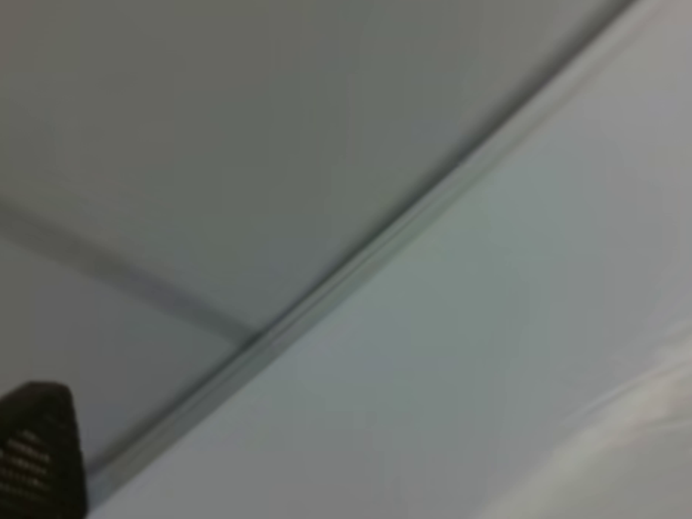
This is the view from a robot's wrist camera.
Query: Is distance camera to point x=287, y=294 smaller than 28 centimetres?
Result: no
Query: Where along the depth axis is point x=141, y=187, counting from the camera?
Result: 41.9 centimetres
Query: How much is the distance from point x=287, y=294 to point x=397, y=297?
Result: 7.6 centimetres
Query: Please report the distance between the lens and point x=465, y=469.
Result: 44.2 centimetres
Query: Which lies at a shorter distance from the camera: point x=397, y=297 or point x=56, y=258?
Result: point x=56, y=258
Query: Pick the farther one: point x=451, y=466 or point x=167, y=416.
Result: point x=167, y=416
